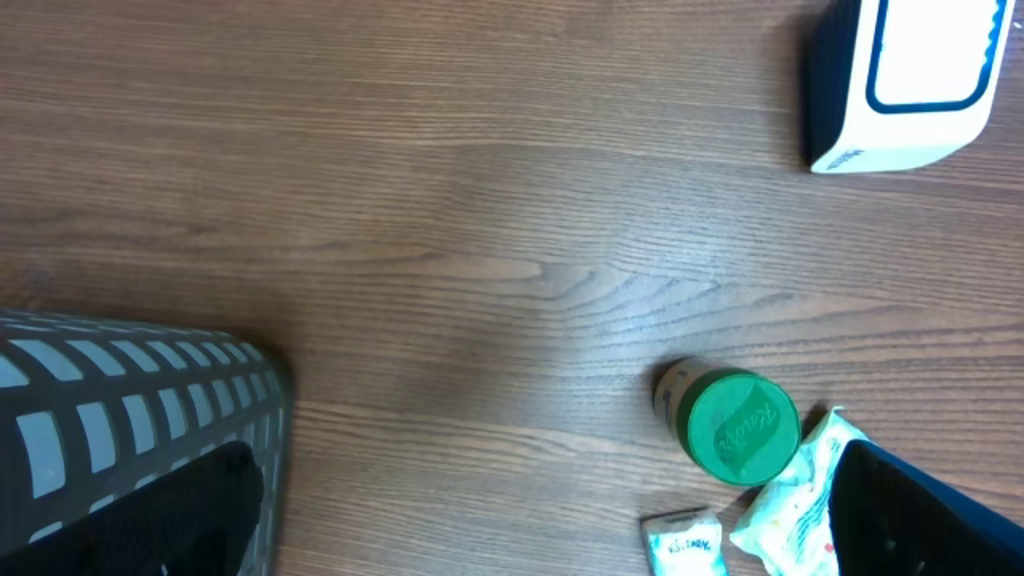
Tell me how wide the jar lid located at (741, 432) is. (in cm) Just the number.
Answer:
6.4
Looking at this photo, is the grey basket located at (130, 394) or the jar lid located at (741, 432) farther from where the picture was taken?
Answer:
jar lid
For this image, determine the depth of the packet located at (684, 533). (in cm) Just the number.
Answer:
35.3
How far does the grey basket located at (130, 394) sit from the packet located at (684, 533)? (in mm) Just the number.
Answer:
331
